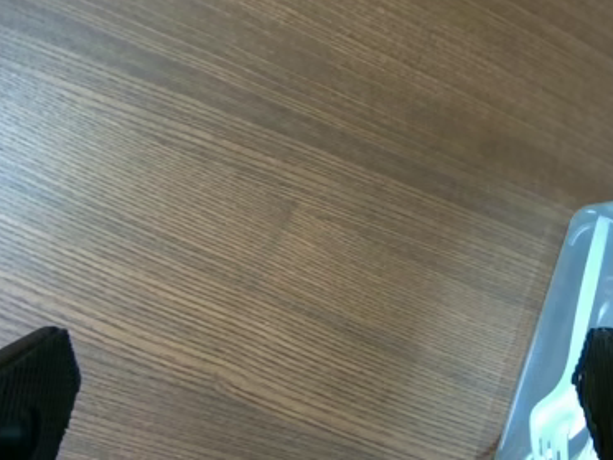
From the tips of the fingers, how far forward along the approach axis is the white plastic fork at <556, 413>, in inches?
About 5.7 in.
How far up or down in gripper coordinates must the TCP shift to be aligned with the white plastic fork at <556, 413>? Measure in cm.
Down 19.5 cm.
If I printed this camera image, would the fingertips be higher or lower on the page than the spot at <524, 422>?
Higher.
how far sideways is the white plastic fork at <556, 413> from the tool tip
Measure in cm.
Right 13.2 cm.
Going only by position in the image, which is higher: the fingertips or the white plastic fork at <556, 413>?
The fingertips.
